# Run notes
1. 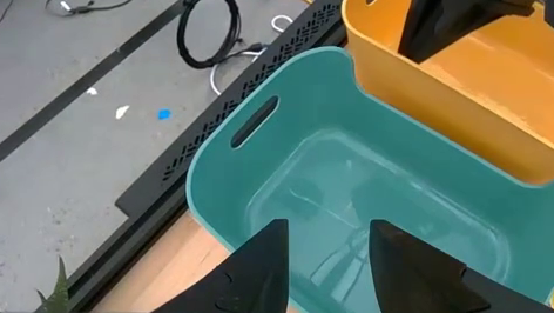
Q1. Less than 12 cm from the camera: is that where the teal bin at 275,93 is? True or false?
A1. False

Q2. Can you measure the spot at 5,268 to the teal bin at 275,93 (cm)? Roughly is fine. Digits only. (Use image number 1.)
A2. 133

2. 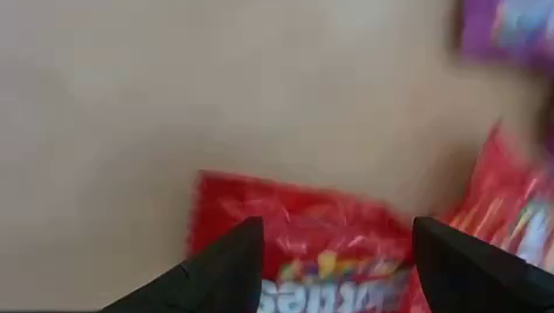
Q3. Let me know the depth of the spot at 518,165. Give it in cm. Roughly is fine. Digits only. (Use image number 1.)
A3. 23

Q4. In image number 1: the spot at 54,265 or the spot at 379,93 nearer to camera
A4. spot at 379,93

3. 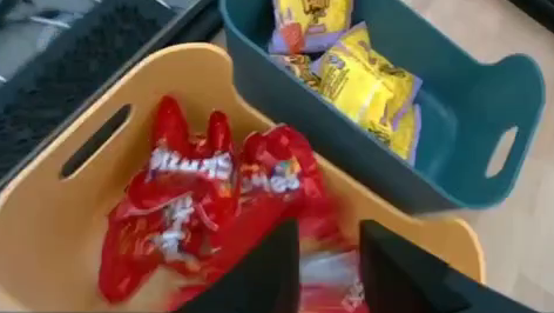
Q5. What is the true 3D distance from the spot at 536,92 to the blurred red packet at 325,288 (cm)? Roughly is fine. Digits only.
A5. 20

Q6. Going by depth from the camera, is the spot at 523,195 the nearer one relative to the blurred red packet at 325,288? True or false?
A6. False

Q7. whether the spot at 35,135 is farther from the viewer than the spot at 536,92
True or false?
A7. True

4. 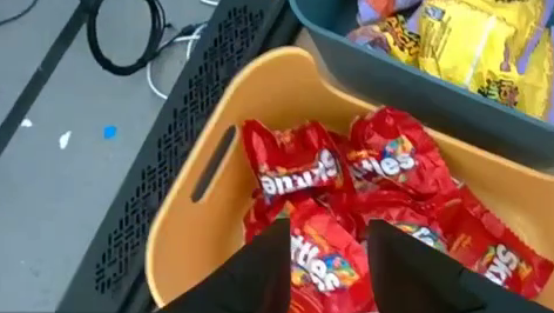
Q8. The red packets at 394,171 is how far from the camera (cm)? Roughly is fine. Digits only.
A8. 21

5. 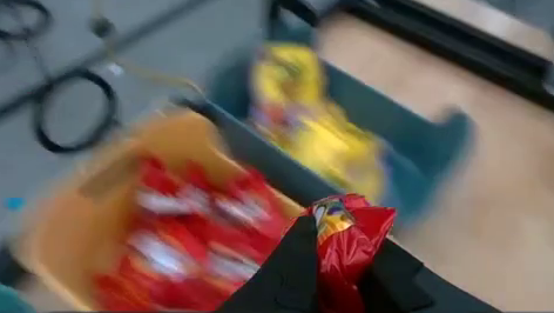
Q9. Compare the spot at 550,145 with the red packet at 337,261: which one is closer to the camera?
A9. red packet at 337,261

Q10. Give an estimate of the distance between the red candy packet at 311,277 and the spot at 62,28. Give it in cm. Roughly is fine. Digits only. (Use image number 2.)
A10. 10

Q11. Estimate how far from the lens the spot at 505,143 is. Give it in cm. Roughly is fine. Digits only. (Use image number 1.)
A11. 22

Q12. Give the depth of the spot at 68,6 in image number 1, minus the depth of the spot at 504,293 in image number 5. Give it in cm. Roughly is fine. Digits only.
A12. 147

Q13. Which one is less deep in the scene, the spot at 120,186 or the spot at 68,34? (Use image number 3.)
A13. spot at 120,186

